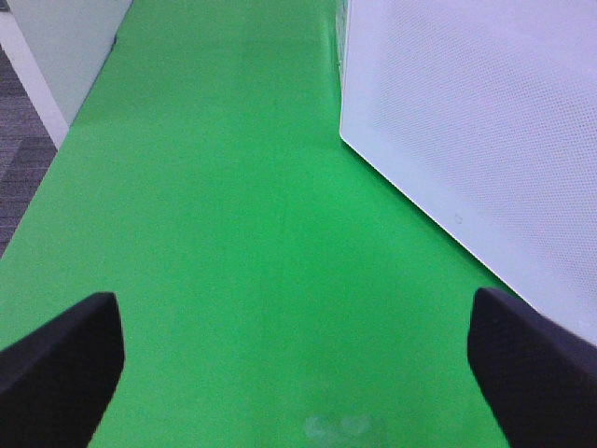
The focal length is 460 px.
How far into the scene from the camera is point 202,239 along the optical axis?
446 mm

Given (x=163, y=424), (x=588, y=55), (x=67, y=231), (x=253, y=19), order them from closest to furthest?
(x=588, y=55) < (x=163, y=424) < (x=67, y=231) < (x=253, y=19)

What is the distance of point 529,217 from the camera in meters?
0.34

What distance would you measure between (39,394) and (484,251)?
382 millimetres

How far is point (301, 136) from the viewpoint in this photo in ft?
1.77

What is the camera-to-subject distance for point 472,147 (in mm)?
362

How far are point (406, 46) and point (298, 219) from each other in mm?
187

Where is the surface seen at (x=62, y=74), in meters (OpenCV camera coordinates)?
(-0.273, -0.151, 0.541)

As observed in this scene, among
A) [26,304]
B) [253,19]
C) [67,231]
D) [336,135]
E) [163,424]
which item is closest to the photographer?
[163,424]

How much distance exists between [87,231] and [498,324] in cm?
43.0

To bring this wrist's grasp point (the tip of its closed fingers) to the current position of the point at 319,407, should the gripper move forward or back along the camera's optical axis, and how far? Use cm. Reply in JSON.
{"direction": "forward", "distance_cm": 22.1}

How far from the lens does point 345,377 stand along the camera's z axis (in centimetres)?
35.5

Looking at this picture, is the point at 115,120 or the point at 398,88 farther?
the point at 115,120

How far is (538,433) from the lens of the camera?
9.3cm

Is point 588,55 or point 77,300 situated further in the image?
point 77,300

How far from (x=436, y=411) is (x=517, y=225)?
15.2 cm

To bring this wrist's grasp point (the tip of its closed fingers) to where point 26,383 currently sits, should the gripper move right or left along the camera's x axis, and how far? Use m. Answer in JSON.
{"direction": "left", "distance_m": 0.047}

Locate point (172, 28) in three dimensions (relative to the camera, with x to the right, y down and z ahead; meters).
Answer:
(-0.191, -0.269, 0.711)

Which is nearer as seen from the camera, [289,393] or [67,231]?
[289,393]

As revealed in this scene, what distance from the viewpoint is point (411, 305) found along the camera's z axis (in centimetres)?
39.3

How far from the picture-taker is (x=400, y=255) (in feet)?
1.40

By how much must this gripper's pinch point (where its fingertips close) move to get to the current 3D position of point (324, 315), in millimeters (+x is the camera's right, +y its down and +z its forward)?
(23, 63, 269)

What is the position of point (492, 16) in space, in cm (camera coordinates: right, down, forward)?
(12.5, -12.0, 29.8)

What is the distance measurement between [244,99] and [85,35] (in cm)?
22.0

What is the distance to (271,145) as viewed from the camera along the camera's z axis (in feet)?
1.74

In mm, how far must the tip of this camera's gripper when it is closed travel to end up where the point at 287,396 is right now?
253

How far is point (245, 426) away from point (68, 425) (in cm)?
26.6
